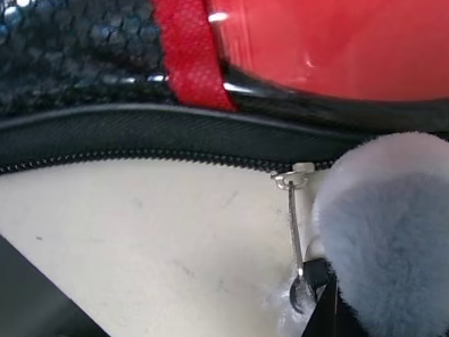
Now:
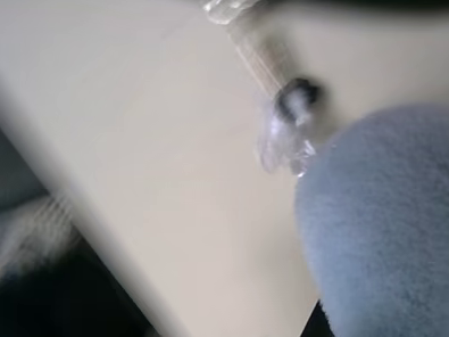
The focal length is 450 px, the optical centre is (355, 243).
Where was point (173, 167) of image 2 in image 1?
[217, 274]
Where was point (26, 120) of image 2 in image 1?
[53, 252]
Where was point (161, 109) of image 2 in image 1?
[199, 218]
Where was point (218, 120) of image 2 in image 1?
[260, 218]
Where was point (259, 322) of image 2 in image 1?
out of view
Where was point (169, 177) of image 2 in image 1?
[214, 283]
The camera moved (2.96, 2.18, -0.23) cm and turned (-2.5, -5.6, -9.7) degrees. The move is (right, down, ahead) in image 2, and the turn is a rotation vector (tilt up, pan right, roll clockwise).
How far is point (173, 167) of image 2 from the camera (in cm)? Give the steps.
In image 1: (217, 274)
Lens distortion: small
With the camera's turn undone = (217, 274) rotated by (2.5, 5.6, 9.7) degrees = (262, 234)
Shift in x = 262 - 173 = 89 px
Pixels from centre = 262 - 355 = -93 px
Depth = (focal length * move right - pixels from centre * move ahead) / shift = (450 * 2.96 - (-93) * (-0.23)) / 89 = (1332 - 21.39) / 89 = 1310.61 / 89 = 14.7 cm
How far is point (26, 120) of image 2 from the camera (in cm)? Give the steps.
In image 1: (53, 252)
Lens distortion: small
With the camera's turn undone = (53, 252) rotated by (2.5, 5.6, 9.7) degrees = (116, 188)
Shift in x = 116 - 26 = 90 px
Pixels from centre = 116 - 355 = -239 px
Depth = (focal length * move right - pixels from centre * move ahead) / shift = (450 * 2.96 - (-239) * (-0.23)) / 90 = (1332 - 54.97) / 90 = 1277.03 / 90 = 14.2 cm
